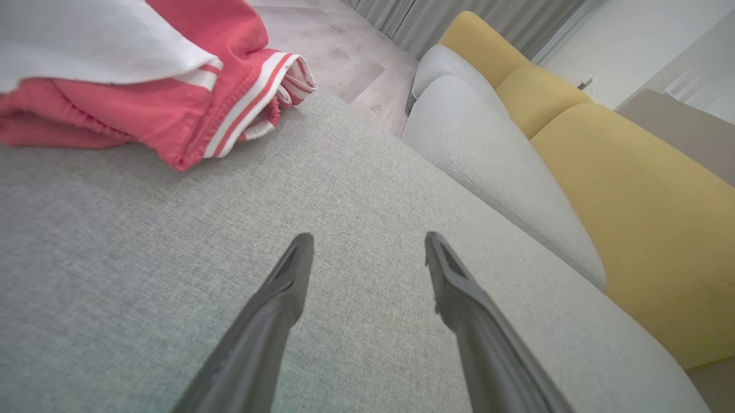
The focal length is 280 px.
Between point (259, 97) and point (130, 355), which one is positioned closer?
point (130, 355)

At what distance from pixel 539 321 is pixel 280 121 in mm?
288

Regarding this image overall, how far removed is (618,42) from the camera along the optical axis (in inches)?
71.70

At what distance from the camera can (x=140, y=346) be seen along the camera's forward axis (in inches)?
4.08

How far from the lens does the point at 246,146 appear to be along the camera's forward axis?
19.2 cm

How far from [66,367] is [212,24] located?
0.17 meters

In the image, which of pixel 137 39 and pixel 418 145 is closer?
pixel 137 39

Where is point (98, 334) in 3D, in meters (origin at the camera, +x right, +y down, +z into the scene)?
(-0.099, 0.042, 0.099)

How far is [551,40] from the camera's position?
281.7cm

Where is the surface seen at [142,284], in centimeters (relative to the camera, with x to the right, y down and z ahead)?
(-9.4, 2.7, 11.4)

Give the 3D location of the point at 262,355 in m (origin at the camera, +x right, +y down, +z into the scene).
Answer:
(-0.024, 0.031, 0.063)

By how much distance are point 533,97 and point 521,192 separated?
56.51 inches

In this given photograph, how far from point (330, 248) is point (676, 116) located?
69.50 inches

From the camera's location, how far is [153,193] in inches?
5.45

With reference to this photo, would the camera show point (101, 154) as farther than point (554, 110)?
No

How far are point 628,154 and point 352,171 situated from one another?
3.642 ft

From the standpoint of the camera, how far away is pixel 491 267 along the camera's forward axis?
0.27 meters

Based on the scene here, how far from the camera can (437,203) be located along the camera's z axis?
292 millimetres

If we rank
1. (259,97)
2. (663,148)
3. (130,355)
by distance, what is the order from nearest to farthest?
(130,355) → (259,97) → (663,148)

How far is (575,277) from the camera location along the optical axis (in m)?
0.40

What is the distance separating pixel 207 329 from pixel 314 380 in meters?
0.05

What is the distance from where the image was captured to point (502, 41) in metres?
2.33

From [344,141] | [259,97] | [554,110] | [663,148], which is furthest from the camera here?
[554,110]
